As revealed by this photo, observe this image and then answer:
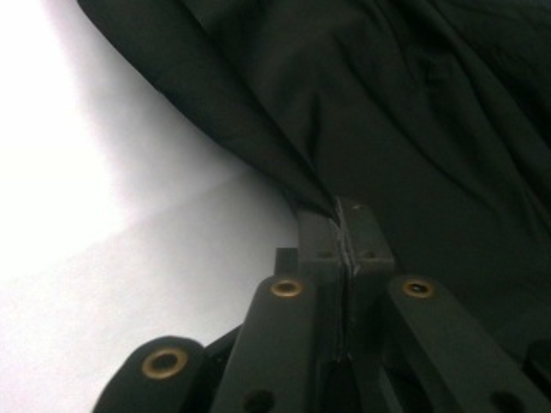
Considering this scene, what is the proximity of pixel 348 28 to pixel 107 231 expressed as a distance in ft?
0.53

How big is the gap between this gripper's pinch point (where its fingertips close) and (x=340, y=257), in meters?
0.03

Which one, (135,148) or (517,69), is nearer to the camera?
(135,148)

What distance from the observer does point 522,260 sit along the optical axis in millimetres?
174

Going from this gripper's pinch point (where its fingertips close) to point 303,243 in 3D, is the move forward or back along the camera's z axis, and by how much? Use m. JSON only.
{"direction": "back", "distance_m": 0.025}

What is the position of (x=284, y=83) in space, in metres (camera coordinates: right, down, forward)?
(0.005, -0.060, 0.181)

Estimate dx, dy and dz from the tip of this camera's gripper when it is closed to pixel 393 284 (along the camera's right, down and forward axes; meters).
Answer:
(0.008, 0.008, -0.041)

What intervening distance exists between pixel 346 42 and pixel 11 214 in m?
0.17

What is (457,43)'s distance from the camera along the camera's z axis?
0.20 meters

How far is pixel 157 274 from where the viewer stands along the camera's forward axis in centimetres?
13.8

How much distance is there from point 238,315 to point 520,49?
252 mm

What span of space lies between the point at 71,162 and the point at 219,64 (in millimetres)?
68

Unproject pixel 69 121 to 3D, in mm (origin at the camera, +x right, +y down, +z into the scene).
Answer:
(-83, -34, 154)

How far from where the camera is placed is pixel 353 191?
0.561 ft

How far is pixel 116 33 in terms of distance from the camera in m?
0.16

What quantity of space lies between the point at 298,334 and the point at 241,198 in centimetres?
10.3

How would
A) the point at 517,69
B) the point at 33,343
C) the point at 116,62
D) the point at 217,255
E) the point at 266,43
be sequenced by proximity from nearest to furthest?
the point at 33,343 < the point at 217,255 < the point at 116,62 < the point at 266,43 < the point at 517,69

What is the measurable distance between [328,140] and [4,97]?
135 millimetres

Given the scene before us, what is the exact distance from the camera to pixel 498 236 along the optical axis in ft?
0.58

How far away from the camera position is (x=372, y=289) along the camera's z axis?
0.08m

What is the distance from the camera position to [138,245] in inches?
5.53

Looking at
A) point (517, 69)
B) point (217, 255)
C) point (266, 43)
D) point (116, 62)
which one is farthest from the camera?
point (517, 69)

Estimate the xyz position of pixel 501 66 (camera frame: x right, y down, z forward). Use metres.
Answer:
(0.146, -0.090, 0.232)

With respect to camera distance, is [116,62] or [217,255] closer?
[217,255]

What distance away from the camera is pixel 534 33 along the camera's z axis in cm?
25.1

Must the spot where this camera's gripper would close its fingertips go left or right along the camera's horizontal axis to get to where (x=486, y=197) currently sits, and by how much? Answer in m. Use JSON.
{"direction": "right", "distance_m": 0.091}

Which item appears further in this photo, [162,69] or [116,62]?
[116,62]
